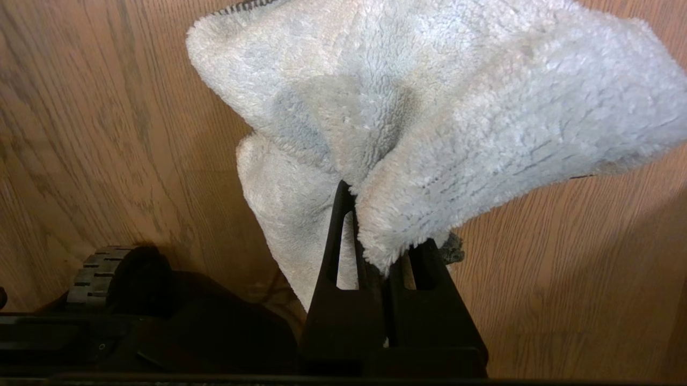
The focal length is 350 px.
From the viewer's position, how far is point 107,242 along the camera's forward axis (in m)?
0.54

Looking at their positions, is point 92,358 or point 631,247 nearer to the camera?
point 92,358

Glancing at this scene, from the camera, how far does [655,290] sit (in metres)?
0.46

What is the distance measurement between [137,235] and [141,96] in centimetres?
21.9

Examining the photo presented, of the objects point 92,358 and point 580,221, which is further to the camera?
point 580,221

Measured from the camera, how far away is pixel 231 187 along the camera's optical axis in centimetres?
49.5

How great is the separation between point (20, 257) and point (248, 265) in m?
0.37

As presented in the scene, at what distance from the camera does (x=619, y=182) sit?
1.329 ft

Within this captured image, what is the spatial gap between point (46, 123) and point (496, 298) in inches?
26.41

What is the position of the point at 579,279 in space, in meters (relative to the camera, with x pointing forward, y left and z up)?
(0.461, -0.314, -0.115)

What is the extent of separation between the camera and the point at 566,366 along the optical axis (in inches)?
20.57

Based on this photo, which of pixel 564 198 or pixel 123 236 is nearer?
pixel 564 198

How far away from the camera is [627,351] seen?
50.2cm

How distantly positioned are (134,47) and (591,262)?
0.65m

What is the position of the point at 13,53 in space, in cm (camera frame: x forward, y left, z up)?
(43.2, 42.3, 17.8)

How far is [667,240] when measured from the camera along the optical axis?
42.7 centimetres

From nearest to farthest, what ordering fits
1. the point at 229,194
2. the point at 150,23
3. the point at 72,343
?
the point at 72,343
the point at 150,23
the point at 229,194

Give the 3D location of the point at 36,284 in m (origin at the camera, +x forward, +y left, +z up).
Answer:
(0.571, 0.523, -0.153)

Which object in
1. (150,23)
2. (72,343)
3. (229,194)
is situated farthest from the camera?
(229,194)

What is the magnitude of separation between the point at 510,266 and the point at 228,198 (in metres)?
0.41

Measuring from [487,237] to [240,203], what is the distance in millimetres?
348

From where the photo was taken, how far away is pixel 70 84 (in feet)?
1.46

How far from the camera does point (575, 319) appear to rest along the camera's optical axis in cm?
48.7
